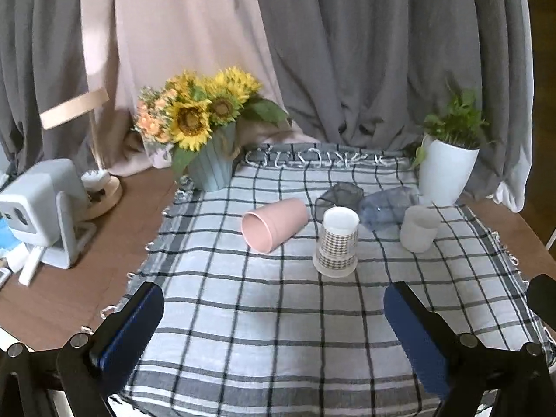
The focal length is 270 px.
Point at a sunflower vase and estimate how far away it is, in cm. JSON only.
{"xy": [210, 169], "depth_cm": 57.5}
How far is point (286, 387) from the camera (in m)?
0.261
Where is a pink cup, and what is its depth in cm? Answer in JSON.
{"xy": [276, 224], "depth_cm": 41.7}
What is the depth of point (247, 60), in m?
0.560
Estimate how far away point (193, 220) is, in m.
0.523
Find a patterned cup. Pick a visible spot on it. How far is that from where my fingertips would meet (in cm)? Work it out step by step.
Where the fingertips would meet: at (272, 277), depth ≈ 13.1 cm
Patterned cup: at (337, 241), depth ≈ 36.3 cm
Ahead = object depth − fingertip depth = 36.3 − 13.1 = 23.2 cm
Right of the fingertips ≈ 8.9 cm
Down from the fingertips ≈ 1.2 cm
Total distance = √(ahead² + right² + down²) = √(23.2² + 8.9² + 1.2²) = 24.9 cm
